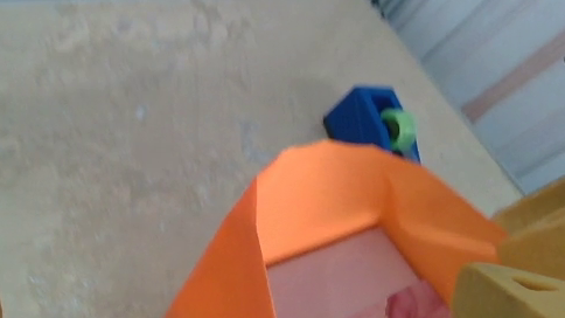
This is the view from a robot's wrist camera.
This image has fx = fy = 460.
Query: A gripper starting at the camera moves straight at a fixed speed. Which of the green roll or the orange package takes more time to reach? Return JSON.
Result: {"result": "the green roll"}
Query: Does reaching the orange package with the camera take a longer move than reaching the green roll? Return JSON.
Result: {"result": "no"}
Query: Printing this photo line by line beginning at the top, would the orange package start printing earlier than the green roll? Return JSON.
Result: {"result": "no"}
